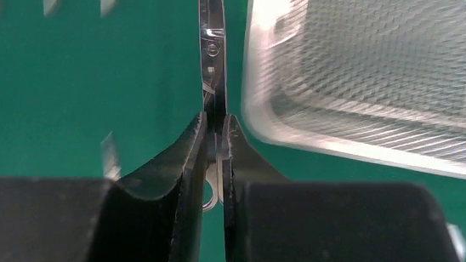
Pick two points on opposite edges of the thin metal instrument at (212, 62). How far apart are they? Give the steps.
True size ≈ 1.0 cm
Opposite edges: (201, 63), (226, 62)
Size in the image = √((226 - 201)² + (63 - 62)²) = 25 px
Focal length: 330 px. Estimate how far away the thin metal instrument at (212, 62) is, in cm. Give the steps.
Distance = focal length · true size / size in the image = 330 · 1.0 / 25 = 13.2 cm
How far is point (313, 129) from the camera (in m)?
0.261
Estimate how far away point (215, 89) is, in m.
0.141
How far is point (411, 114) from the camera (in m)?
0.270
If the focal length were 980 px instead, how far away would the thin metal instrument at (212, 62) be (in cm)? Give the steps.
Distance = focal length · true size / size in the image = 980 · 1.0 / 25 = 39.2 cm
